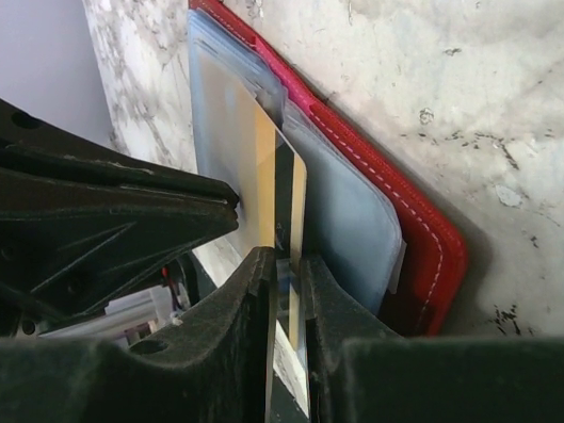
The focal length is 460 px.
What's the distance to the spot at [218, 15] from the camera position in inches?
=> Approx. 6.6 inches.
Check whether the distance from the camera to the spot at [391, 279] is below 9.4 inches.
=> Yes.
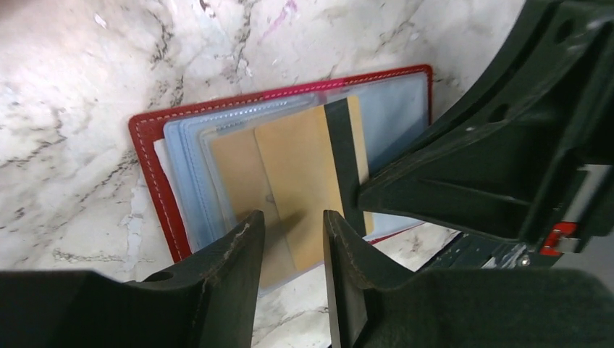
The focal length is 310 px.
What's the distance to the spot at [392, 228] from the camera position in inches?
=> Approx. 8.0 inches.
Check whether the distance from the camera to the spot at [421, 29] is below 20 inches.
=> Yes.
